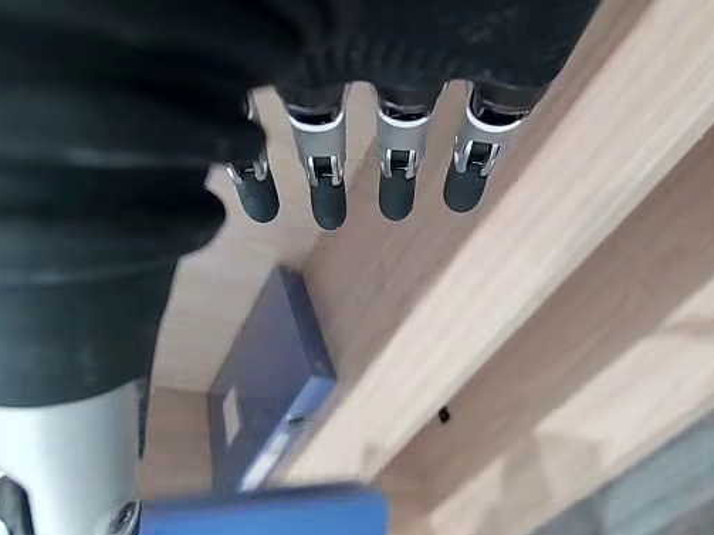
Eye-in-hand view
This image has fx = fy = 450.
Judging by eye, point (663,463) is 0.641 meters from the camera.
Comparing how far point (179,131) and point (256,312) are from the camera, the farther is point (256,312).
Seen from the camera, of point (47,469) and point (577,503) the further one is point (577,503).
Comparing point (612,481) and point (242,144), the more distant object is point (612,481).
The vector from point (179,131) to point (242,144) has a length of 0.011 meters.
Between point (47,469) and point (577,503), the distance is 0.822 meters.
